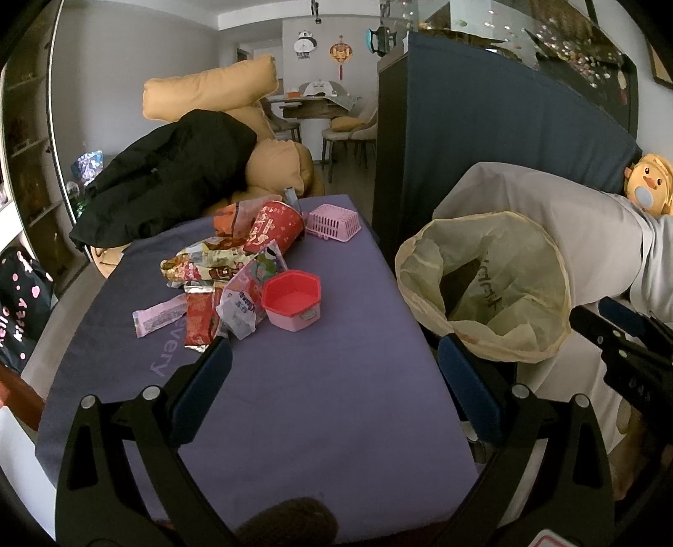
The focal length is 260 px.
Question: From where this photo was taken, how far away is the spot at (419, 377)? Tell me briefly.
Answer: Roughly 8.4 inches.

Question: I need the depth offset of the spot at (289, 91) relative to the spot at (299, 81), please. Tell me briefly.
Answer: I'd say -34.8 inches.

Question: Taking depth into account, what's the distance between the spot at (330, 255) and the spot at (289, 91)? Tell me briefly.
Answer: ~118.4 inches

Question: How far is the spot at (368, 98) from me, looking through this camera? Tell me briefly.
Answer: 80.8 inches.

